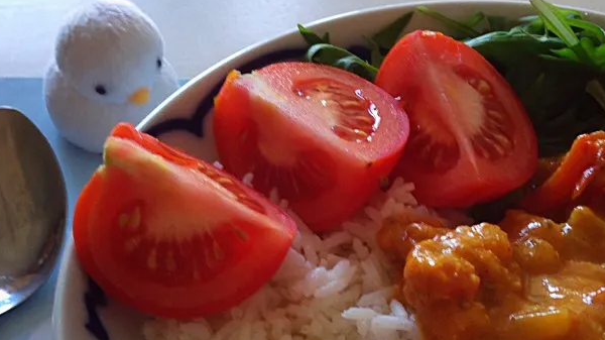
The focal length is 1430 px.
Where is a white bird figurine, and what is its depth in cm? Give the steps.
Pixel: (106, 71)
Edges: (74, 143), (136, 6)
Span in the image = √((136 - 74)² + (143 - 6)²) = 150 px
Actual span ≈ 4.5 cm
Depth = focal length × actual span / span in the image = 1430 × 4.5 / 150 = 42.9 cm
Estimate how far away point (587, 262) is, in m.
0.38
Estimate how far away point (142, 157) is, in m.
0.35
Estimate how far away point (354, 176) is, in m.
0.38
